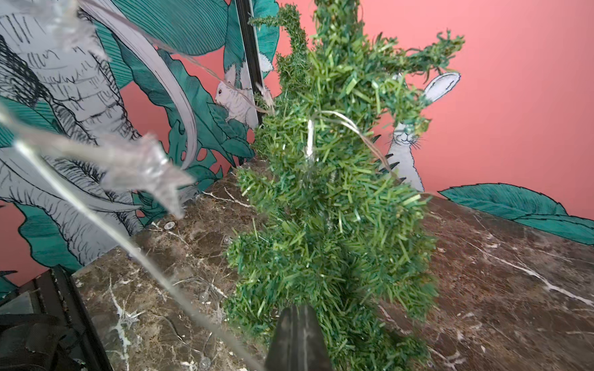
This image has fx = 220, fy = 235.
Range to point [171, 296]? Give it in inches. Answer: That's 17.7 in.
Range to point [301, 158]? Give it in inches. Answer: That's 6.7 in.
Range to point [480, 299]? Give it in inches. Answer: That's 15.7 in.
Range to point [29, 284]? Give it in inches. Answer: That's 19.6 in.
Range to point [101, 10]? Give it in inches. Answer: That's 18.6 in.
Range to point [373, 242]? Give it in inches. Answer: That's 6.6 in.
